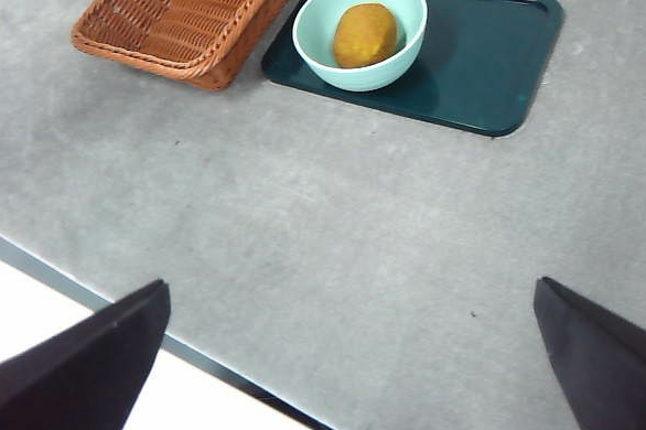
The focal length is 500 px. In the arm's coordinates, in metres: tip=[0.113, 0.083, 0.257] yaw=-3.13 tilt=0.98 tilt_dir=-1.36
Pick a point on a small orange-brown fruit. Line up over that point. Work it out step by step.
Small orange-brown fruit: pixel (365, 34)
Going straight down, the gripper lands at: (454, 424)
Gap right in the picture ≈ -0.038 m
Gap up in the picture ≈ 0.303 m
Picture right, in the arm's axes = (cos(yaw), sin(yaw)) = (cos(-3.13), sin(-3.13)) = (-1.000, -0.012)
Picture up, in the arm's axes = (-sin(yaw), cos(yaw)) = (0.012, -1.000)
Move = gap right × picture right + gap up × picture up = -0.038 × (-1.000, -0.012) + 0.303 × (0.012, -1.000) = (0.042, -0.303) m
Goal = tip + move = (0.113, 0.083) + (0.042, -0.303) = (0.155, -0.220) m
Length of the move = √(0.042² + (-0.303)²) = 0.306 m
Lined up before the move (within 0.02 m)? 0.306 ≥ 0.02, so no
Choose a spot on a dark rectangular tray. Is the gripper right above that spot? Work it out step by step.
Dark rectangular tray: pixel (486, 44)
Going straight down, the gripper lands at: (454, 424)
Gap right in the picture ≈ 0.065 m
Gap up in the picture ≈ 0.315 m
Picture right, in the arm's axes = (cos(yaw), sin(yaw)) = (cos(-3.13), sin(-3.13)) = (-1.000, -0.012)
Picture up, in the arm's axes = (-sin(yaw), cos(yaw)) = (0.012, -1.000)
Move = gap right × picture right + gap up × picture up = 0.065 × (-1.000, -0.012) + 0.315 × (0.012, -1.000) = (-0.061, -0.316) m
Goal = tip + move = (0.113, 0.083) + (-0.061, -0.316) = (0.052, -0.233) m
Length of the move = √((-0.061)² + (-0.316)²) = 0.322 m
Lined up (within 0.02 m)? 0.322 ≥ 0.02, so no
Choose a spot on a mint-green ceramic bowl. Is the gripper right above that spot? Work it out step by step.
Mint-green ceramic bowl: pixel (322, 44)
Going straight down, the gripper lands at: (454, 424)
Gap right in the picture ≈ -0.086 m
Gap up in the picture ≈ 0.324 m
Picture right, in the arm's axes = (cos(yaw), sin(yaw)) = (cos(-3.13), sin(-3.13)) = (-1.000, -0.012)
Picture up, in the arm's axes = (-sin(yaw), cos(yaw)) = (0.012, -1.000)
Move = gap right × picture right + gap up × picture up = -0.086 × (-1.000, -0.012) + 0.324 × (0.012, -1.000) = (0.090, -0.323) m
Goal = tip + move = (0.113, 0.083) + (0.090, -0.323) = (0.203, -0.240) m
Length of the move = √(0.090² + (-0.323)²) = 0.335 m
Lined up (within 0.02 m)? 0.335 ≥ 0.02, so no
